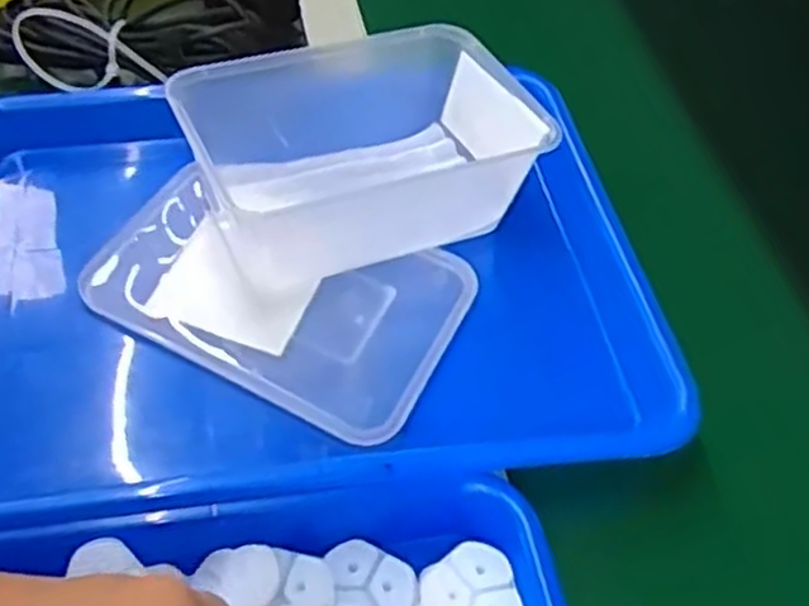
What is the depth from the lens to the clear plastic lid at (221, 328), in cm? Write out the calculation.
Edges: (132, 215), (434, 370)
True size across the line of sight: about 16.5 cm
Size in the image = sqrt((434 - 132)^2 + (370 - 215)^2) = 339 px
Focal length: about 920 px
Depth = focal length * true size / size in the image = 920 * 16.5 / 339 = 44.8 cm
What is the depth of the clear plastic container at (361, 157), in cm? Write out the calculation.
Edges: (218, 213), (556, 122)
True size across the line of sight: about 17.9 cm
Size in the image = sqrt((556 - 218)^2 + (213 - 122)^2) = 350 px
Depth = focal length * true size / size in the image = 920 * 17.9 / 350 = 47.1 cm
